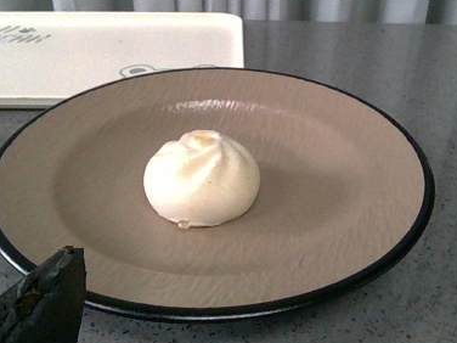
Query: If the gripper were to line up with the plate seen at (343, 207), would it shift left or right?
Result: right
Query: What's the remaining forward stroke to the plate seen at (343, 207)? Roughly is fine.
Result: approximately 12 centimeters
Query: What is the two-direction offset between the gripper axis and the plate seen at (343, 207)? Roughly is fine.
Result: right by 5 centimeters and down by 8 centimeters
